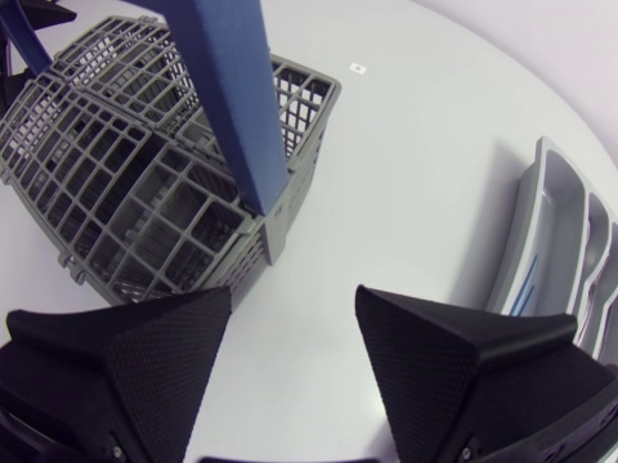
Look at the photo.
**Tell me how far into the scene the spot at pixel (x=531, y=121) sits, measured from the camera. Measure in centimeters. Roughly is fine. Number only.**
31

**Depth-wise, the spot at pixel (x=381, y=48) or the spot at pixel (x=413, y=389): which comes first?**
spot at pixel (x=413, y=389)

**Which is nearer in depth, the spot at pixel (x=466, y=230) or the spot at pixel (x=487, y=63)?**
spot at pixel (x=466, y=230)

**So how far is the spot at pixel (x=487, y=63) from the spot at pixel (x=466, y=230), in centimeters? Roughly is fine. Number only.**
30

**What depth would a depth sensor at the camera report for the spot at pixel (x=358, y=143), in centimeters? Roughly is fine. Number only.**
27

